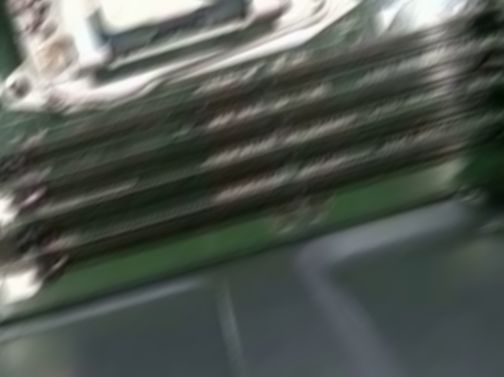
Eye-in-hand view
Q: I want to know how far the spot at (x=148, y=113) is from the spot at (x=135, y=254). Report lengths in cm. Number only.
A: 4.0
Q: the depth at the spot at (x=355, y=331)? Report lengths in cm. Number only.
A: 14.0
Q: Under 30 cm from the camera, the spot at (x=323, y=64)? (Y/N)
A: Y.
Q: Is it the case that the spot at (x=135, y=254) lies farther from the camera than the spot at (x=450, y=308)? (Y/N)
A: Y.
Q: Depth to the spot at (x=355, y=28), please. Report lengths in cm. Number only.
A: 18.9
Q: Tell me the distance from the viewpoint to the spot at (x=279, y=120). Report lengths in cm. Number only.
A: 18.9
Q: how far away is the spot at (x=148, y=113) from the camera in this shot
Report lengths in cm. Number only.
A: 18.5
